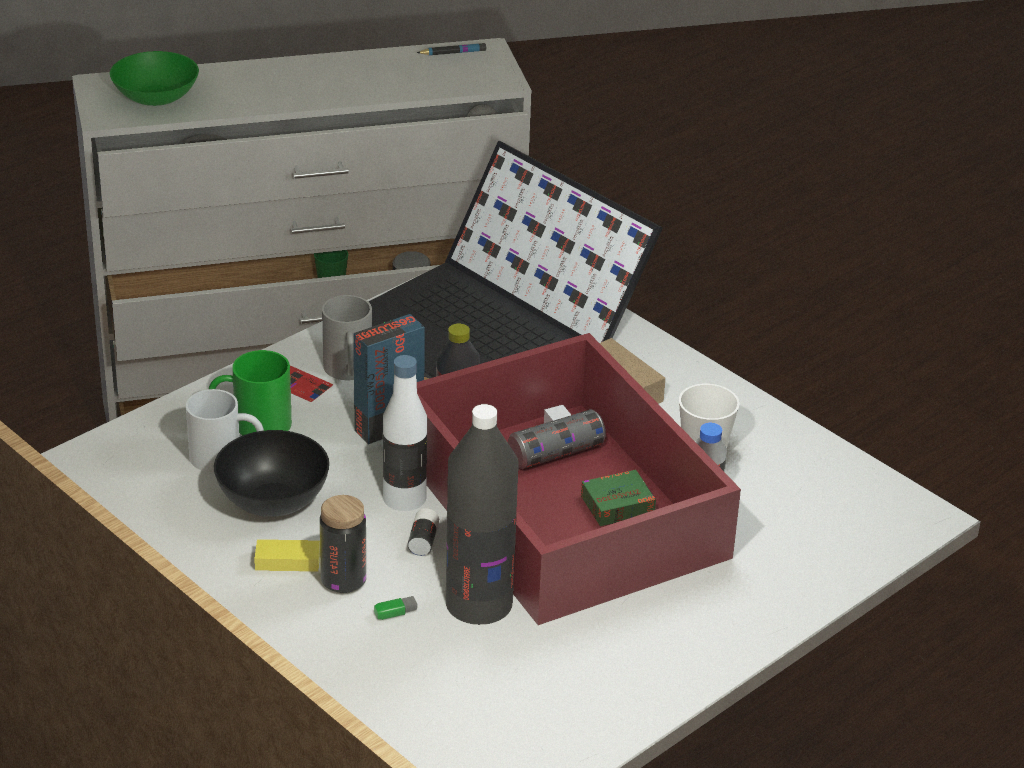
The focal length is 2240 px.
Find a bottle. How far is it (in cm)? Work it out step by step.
Position in the image: (481, 522)
Opposite edges: (447, 513), (515, 515)
Size in pixels = √((515 − 447)² + (515 − 513)²) = 68 px
Real size ≈ 8.5 cm
Depth = focal length × real size / size in pixels = 2240 × 8.5 / 68 = 280.0 cm
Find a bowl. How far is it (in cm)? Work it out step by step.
Position in the image: (271, 471)
Opposite edges: (215, 473), (327, 473)
Size in pixels = 327 − 215 = 112 px
Real size ≈ 15.3 cm
Depth = focal length × real size / size in pixels = 2240 × 15.3 / 112 = 306.0 cm
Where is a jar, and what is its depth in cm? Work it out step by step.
Position in the image: (343, 544)
Opposite edges: (341, 495), (344, 592)
Size in pixels = √((344 − 341)² + (592 − 495)²) = 97 px
Real size ≈ 13.1 cm
Depth = focal length × real size / size in pixels = 2240 × 13.1 / 97 = 302.5 cm
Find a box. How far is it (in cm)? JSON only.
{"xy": [379, 369], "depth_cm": 312.8}
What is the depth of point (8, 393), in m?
4.70
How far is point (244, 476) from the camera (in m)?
3.10
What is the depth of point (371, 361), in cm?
311.1
